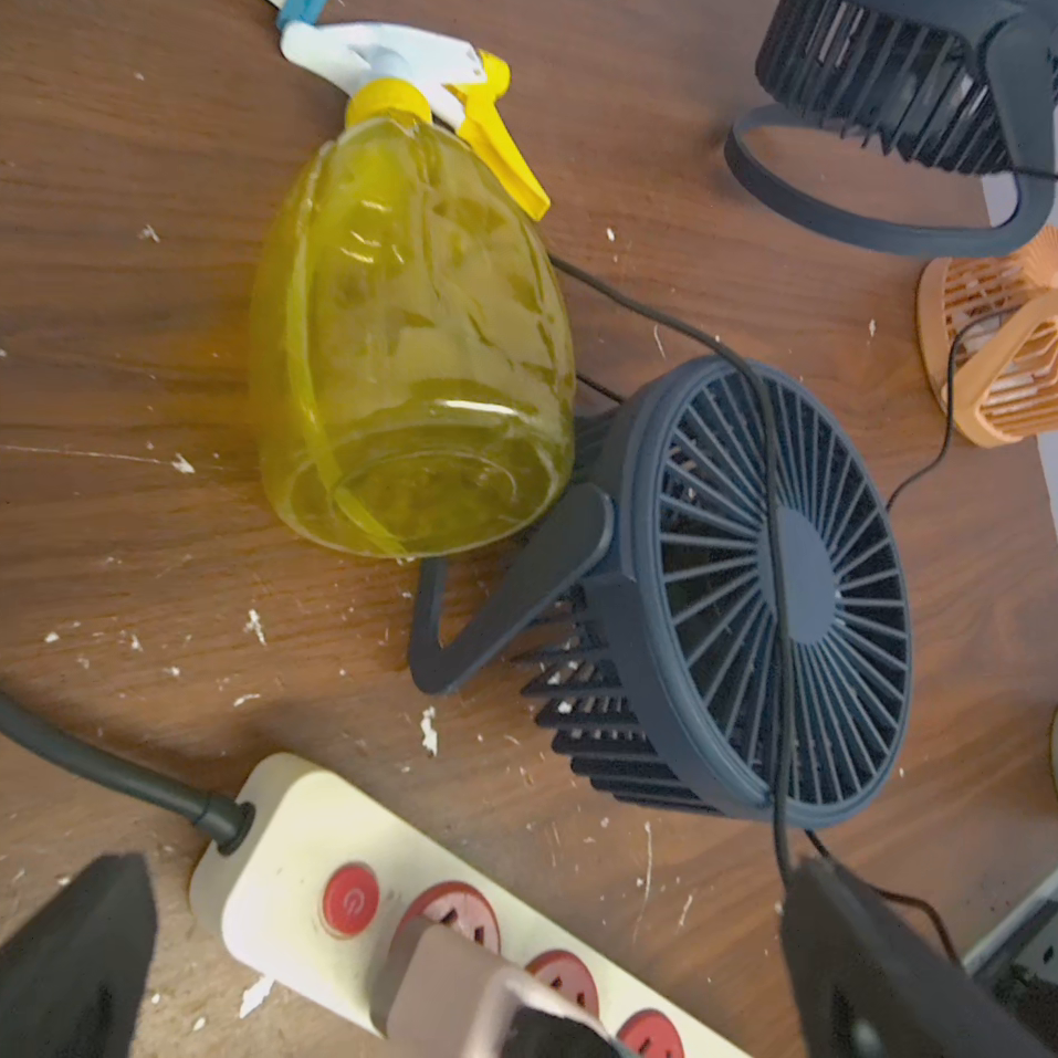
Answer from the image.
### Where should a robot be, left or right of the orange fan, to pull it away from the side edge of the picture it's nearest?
Left

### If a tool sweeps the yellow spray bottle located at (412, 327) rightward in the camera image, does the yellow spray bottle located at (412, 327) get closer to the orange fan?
Yes

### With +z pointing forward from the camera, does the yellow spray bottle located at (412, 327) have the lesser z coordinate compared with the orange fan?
Yes

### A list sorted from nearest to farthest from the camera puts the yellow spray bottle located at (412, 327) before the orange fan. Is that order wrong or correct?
Correct

